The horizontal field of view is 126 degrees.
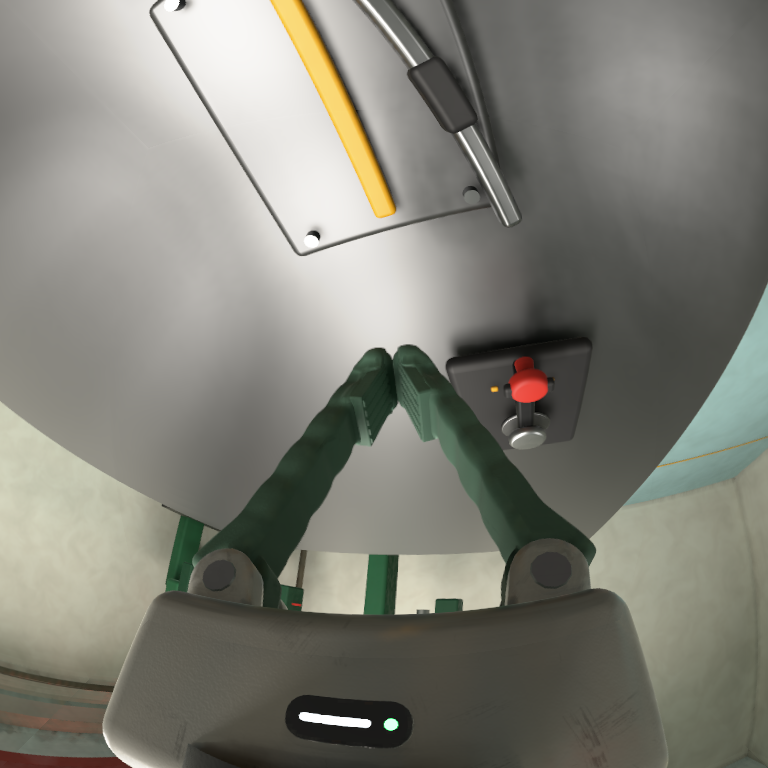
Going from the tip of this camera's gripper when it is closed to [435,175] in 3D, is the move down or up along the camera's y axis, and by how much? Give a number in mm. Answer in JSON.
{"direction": "up", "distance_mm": 98}

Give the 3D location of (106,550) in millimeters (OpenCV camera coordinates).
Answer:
(-3807, 2284, 3334)

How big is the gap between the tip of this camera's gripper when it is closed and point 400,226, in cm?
8.2

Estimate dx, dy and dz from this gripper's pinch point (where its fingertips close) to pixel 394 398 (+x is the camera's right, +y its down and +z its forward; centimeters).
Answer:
(-0.1, 1.2, -0.6)

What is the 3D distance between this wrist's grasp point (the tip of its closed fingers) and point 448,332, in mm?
110

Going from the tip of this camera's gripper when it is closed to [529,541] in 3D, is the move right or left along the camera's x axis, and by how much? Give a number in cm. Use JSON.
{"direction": "right", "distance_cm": 2.9}

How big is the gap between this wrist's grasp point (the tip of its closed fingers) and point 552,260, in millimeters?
134

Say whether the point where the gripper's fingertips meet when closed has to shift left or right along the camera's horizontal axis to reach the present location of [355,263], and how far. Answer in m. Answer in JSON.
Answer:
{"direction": "left", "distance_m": 0.025}

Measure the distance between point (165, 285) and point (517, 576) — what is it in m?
0.302

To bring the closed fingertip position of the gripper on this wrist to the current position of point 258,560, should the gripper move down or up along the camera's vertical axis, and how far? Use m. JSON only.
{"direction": "down", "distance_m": 0.053}

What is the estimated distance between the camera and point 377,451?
1.506ft

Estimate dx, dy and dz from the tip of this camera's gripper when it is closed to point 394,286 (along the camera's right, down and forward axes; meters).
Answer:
(0.001, -0.063, 0.061)

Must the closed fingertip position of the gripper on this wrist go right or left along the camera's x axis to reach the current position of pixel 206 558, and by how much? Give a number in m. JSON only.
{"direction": "left", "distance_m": 0.052}

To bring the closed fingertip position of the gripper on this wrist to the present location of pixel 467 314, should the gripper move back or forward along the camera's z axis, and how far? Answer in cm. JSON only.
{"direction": "forward", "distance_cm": 7.6}

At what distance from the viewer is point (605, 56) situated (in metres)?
0.093

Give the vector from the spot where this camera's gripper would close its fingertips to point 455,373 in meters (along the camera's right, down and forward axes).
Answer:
(0.051, -0.003, 0.099)

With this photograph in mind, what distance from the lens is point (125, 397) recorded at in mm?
407

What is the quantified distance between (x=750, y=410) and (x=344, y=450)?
340.9 centimetres

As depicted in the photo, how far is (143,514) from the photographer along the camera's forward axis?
410.7cm

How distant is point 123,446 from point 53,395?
193mm
